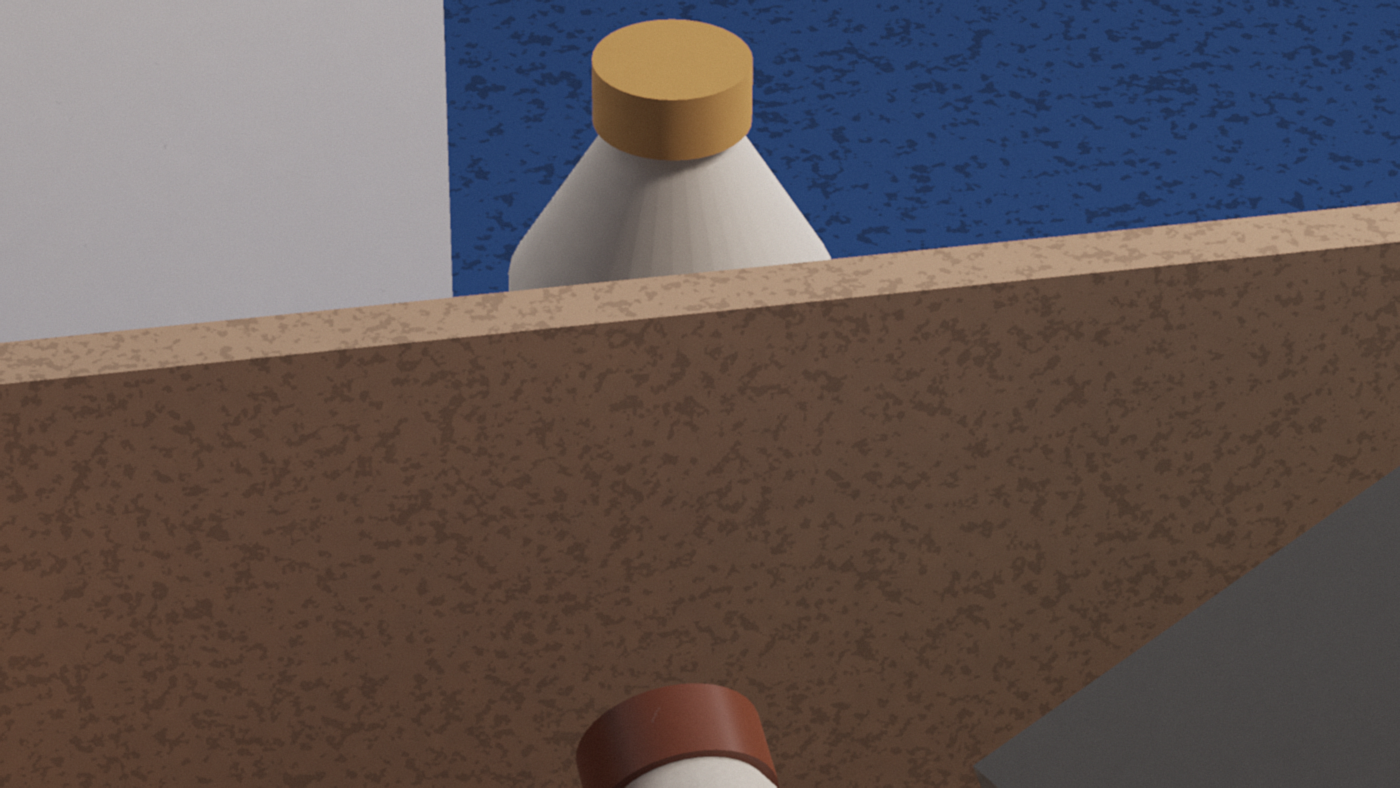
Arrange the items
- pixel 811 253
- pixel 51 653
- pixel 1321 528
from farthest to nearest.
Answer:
pixel 811 253
pixel 51 653
pixel 1321 528

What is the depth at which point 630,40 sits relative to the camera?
30.30 inches

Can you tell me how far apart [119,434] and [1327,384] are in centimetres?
20.5

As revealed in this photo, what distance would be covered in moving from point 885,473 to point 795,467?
0.63 inches

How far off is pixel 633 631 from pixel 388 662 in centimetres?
4.2

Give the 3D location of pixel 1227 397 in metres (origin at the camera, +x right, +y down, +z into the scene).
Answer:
(0.090, 0.001, 0.698)

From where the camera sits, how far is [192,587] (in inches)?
26.71

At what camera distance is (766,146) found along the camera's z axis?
2.495m

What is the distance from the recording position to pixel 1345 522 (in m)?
0.612

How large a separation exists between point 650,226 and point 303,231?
30.6cm

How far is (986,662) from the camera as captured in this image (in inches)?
28.39

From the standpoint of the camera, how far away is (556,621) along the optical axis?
697mm

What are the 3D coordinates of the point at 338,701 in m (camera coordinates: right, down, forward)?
(-0.062, 0.052, 0.698)

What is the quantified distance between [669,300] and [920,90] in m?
1.896

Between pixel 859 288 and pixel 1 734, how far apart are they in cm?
16.2

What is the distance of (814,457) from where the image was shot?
68.8cm

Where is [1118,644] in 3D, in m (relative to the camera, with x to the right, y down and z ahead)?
(0.074, 0.044, 0.725)

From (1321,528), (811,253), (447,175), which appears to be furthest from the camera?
(447,175)

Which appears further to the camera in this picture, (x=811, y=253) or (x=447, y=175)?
(x=447, y=175)

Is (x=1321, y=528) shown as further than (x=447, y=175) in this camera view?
No

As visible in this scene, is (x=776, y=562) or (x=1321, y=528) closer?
(x=1321, y=528)

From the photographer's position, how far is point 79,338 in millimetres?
660

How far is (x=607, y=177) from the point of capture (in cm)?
76.8
